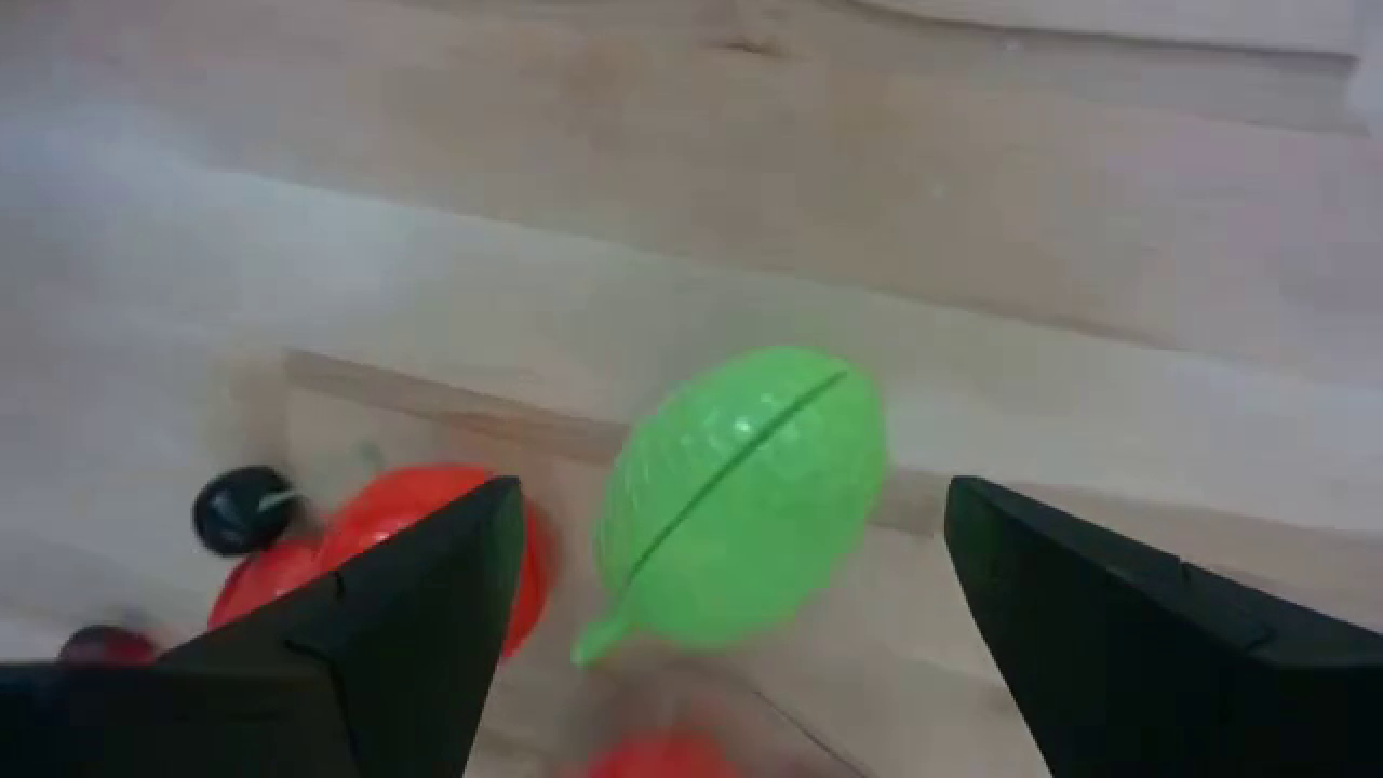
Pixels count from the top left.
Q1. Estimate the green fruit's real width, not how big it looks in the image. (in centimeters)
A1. 5.1 cm

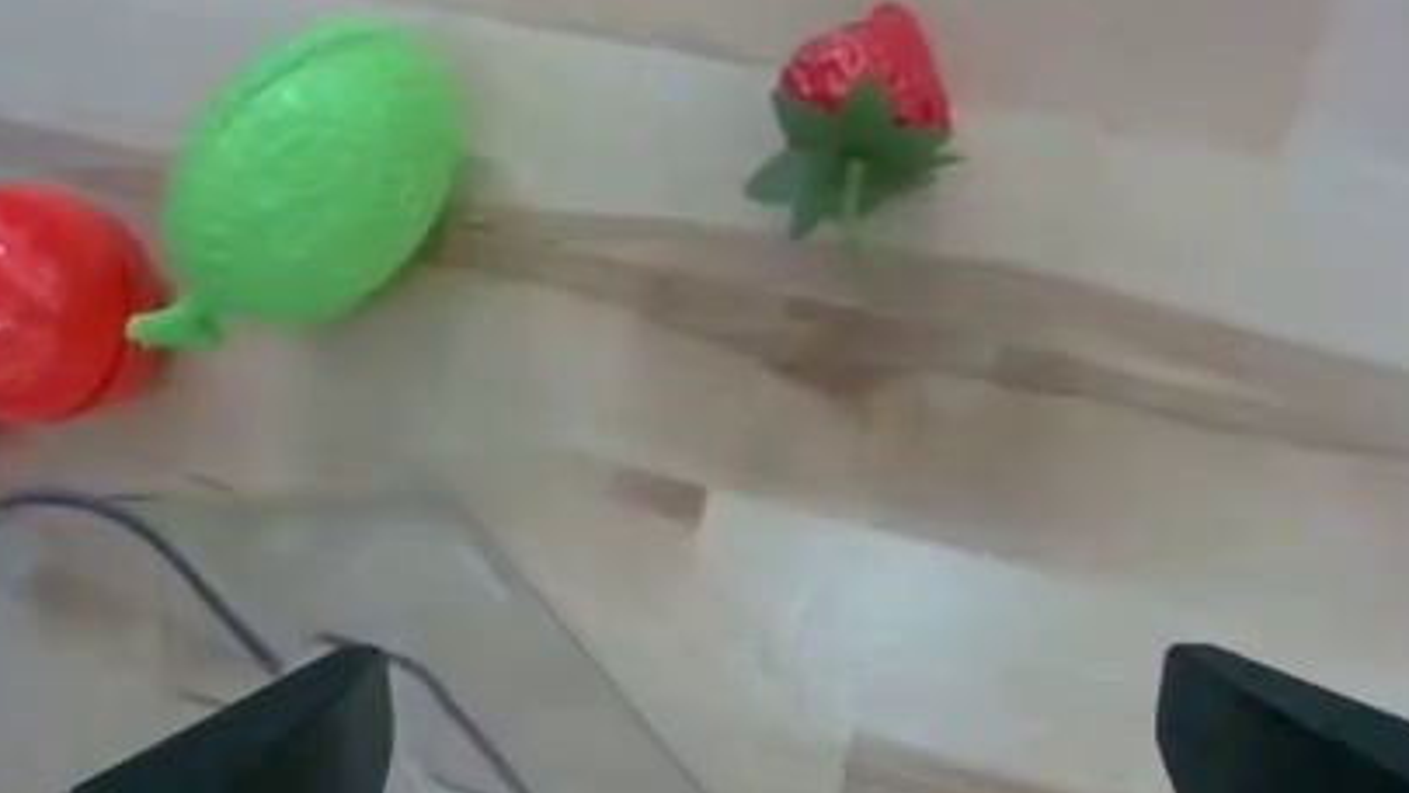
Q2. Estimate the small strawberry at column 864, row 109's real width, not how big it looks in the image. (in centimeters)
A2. 3.4 cm

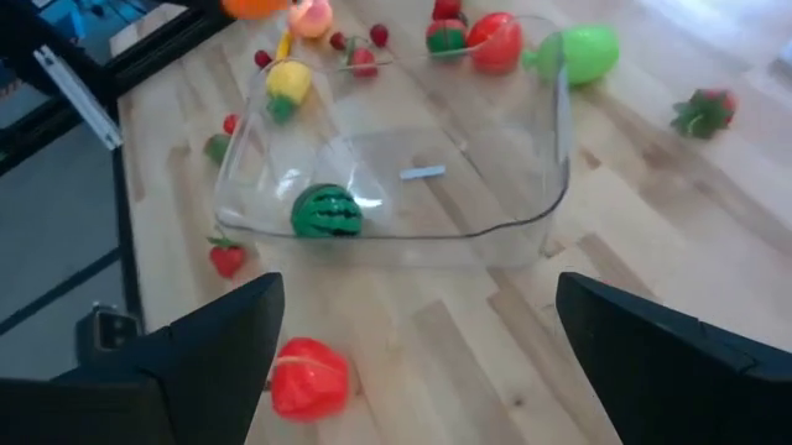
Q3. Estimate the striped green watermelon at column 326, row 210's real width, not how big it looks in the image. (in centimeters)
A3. 5.7 cm

